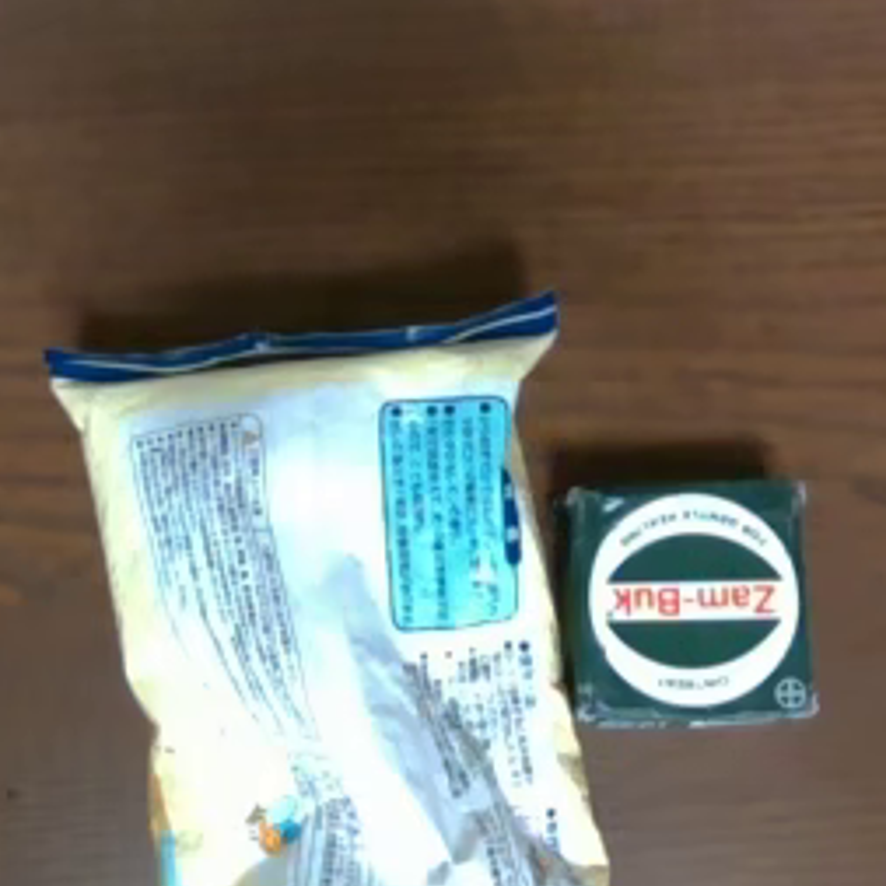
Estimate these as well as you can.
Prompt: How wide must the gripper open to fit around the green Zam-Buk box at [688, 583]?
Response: 6.2 cm

